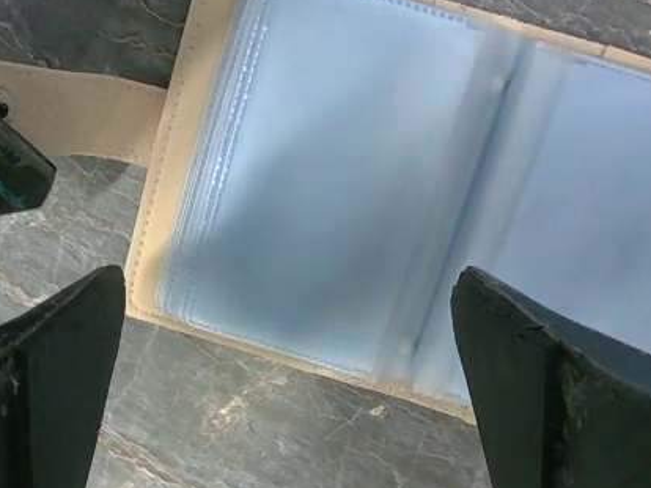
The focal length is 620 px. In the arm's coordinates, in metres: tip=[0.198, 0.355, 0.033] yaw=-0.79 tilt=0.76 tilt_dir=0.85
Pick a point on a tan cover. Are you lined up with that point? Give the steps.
Tan cover: pixel (71, 112)
Spot straight below the gripper: (289, 267)
Offset right in the picture ≈ -0.057 m
Offset up in the picture ≈ 0.041 m
Picture right, in the arm's axes = (cos(yaw), sin(yaw)) = (cos(-0.79), sin(-0.79)) = (0.704, -0.710)
Picture up, in the arm's axes = (-sin(yaw), cos(yaw)) = (0.710, 0.704)
Move = offset right × picture right + offset up × picture up = -0.057 × (0.704, -0.710) + 0.041 × (0.710, 0.704) = (-0.011, 0.069) m
New position = tip + move = (0.198, 0.355) + (-0.011, 0.069) = (0.187, 0.424) m
Length of the move = √((-0.011)² + 0.069²) = 0.070 m
Lined up (within 0.02 m)? 0.070 ≥ 0.02, so no
